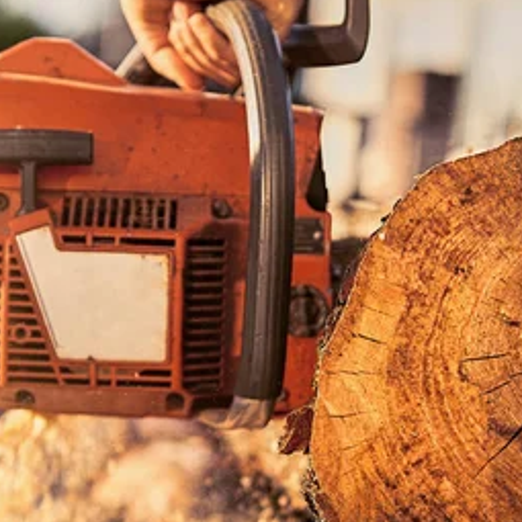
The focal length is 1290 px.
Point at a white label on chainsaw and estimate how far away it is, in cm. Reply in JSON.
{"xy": [101, 299], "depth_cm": 67.7}
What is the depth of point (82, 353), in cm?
68.3
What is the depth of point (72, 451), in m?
0.955
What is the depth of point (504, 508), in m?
0.513
